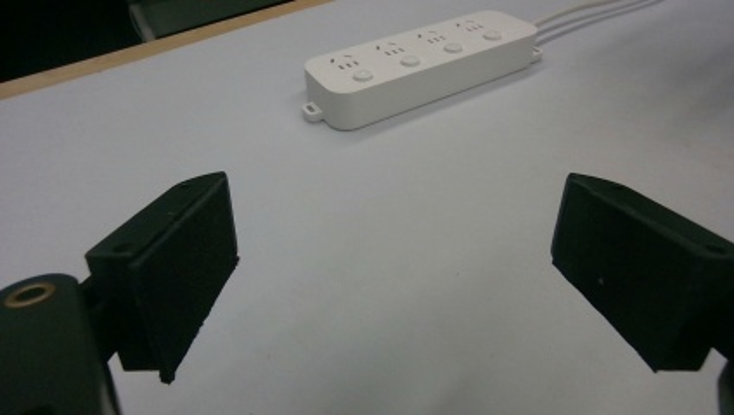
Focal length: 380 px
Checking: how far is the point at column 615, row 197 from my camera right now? 7.7 cm
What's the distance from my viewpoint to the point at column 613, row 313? 7.9 cm
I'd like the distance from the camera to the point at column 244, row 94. 33.2 cm
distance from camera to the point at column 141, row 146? 28.6 cm
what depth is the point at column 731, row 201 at 21.7 cm
